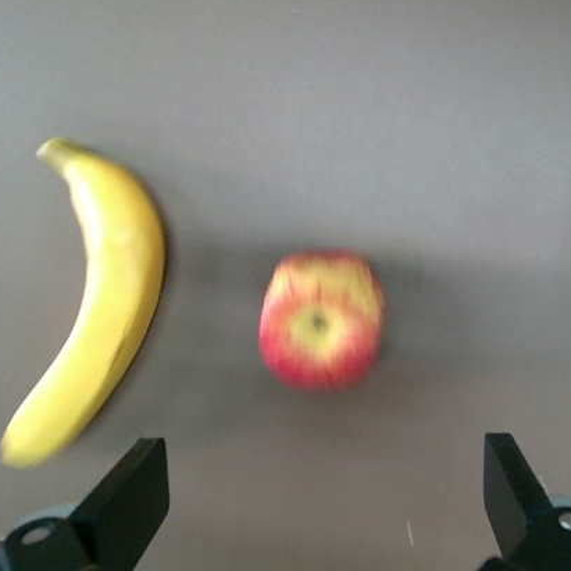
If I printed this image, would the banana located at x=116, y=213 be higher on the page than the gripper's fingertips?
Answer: Yes.
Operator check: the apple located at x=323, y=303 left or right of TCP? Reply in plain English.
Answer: Pretty sure it's left.
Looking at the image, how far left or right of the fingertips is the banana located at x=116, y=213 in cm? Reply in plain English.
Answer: Around 12.9 centimeters to the left.
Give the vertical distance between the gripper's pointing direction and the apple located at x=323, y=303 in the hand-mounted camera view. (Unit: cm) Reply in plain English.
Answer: Around 2.0 centimeters up, I think.
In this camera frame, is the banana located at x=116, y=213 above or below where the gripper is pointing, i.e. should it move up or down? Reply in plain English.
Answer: Up from the camera's view.
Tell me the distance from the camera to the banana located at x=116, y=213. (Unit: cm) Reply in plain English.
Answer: The banana located at x=116, y=213 sits about 30.2 centimeters away.
